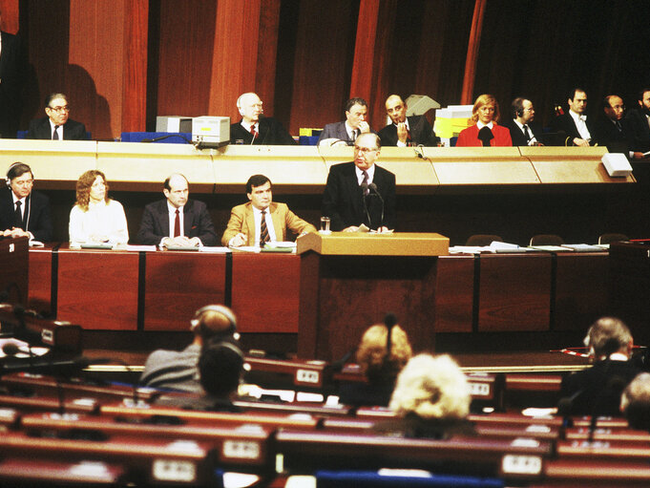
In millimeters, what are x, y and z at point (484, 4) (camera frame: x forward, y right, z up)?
(19852, 1787, 2686)

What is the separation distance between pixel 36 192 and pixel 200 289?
1.51m

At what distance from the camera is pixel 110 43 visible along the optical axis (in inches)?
636

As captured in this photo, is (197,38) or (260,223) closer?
(260,223)

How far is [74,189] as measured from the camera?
11735 millimetres

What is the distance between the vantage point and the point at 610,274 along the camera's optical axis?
1063 cm

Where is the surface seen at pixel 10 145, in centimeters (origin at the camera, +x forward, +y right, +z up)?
(1172, -209, 65)

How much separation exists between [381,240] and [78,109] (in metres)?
9.32

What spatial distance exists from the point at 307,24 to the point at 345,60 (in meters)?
0.64

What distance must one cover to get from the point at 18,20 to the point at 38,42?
0.83 m

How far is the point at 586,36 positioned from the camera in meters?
21.9

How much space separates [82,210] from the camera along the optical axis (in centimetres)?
1074

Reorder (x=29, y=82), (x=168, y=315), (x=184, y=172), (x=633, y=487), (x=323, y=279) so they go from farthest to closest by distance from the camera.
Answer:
(x=29, y=82)
(x=184, y=172)
(x=168, y=315)
(x=323, y=279)
(x=633, y=487)

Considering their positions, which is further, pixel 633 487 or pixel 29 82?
pixel 29 82

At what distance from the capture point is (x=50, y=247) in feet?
32.1

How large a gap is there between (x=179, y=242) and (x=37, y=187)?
69.0 inches

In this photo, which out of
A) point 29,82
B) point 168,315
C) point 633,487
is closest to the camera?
point 633,487

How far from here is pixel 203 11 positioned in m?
17.3

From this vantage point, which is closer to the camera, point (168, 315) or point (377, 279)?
point (377, 279)

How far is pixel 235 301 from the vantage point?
9896mm

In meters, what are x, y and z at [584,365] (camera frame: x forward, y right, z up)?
(10.08, 1.48, -0.69)

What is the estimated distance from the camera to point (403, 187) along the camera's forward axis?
12.5m

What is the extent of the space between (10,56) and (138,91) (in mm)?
2242
